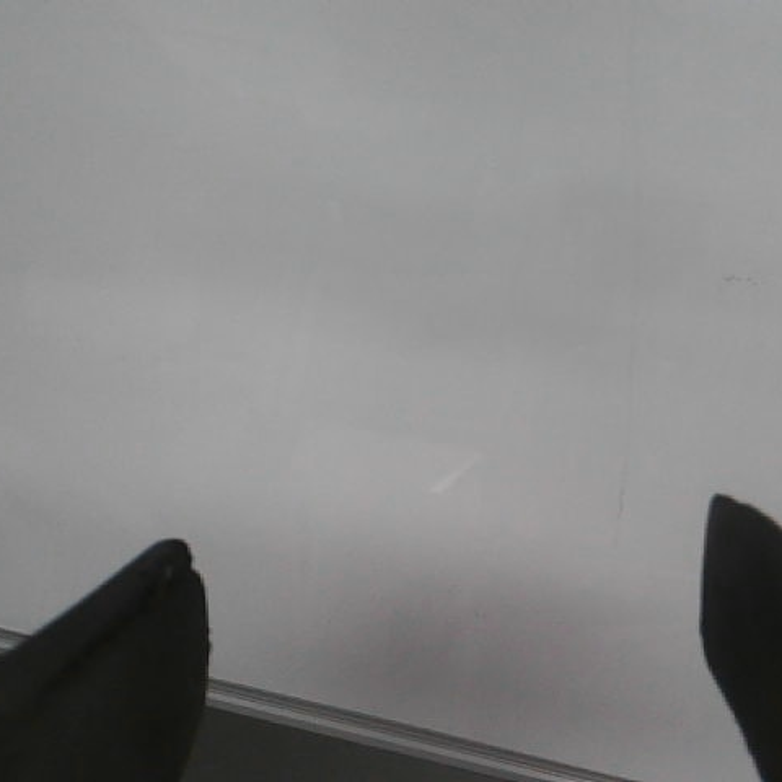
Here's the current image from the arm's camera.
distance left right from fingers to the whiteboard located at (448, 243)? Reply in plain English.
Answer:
Looks like 0.2 cm left.
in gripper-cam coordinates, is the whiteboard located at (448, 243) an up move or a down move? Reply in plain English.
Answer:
Up, in its own frame.
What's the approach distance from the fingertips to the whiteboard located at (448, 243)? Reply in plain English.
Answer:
I'd say 18.1 cm.
